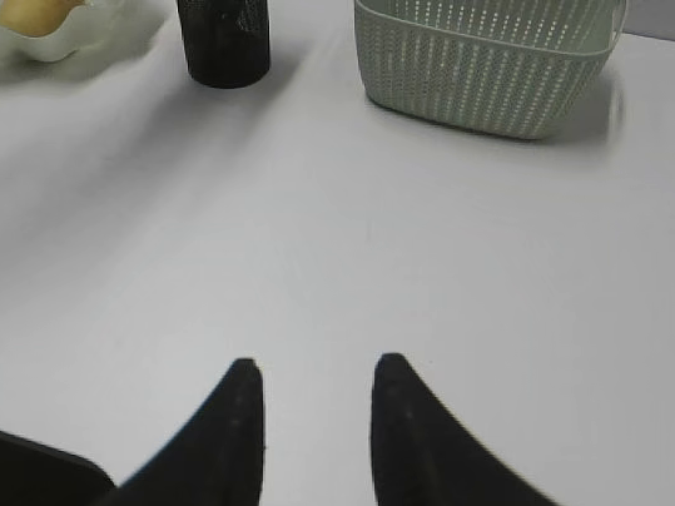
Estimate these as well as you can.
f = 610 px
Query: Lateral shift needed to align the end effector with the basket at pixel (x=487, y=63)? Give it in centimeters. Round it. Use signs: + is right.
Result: 13
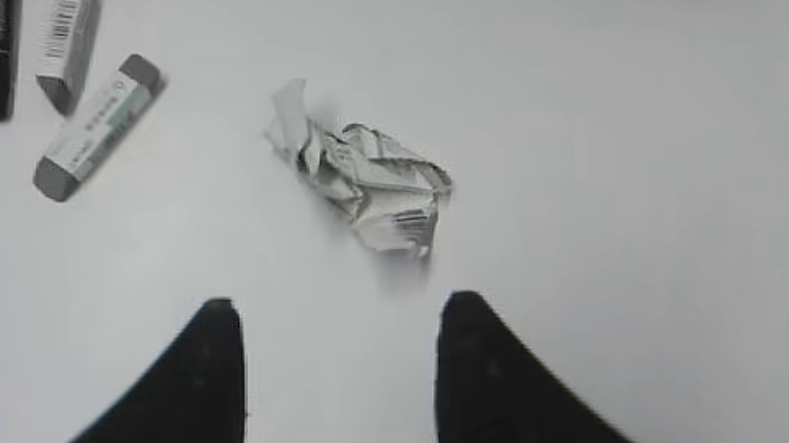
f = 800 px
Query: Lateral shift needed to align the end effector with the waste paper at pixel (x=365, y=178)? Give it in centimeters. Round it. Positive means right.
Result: 1
